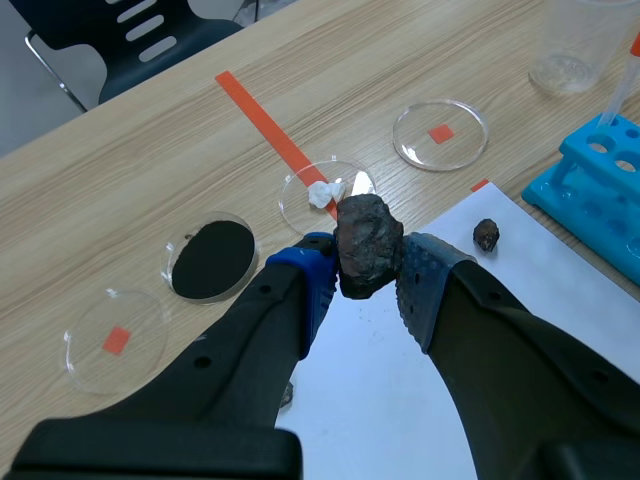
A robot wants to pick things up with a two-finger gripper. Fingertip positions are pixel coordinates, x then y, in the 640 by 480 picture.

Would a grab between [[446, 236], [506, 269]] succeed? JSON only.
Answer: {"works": false, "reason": "slips"}

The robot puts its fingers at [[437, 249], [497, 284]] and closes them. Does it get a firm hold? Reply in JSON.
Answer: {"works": false, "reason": "misses"}

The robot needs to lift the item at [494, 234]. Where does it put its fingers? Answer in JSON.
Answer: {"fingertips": [[464, 250], [503, 229]]}

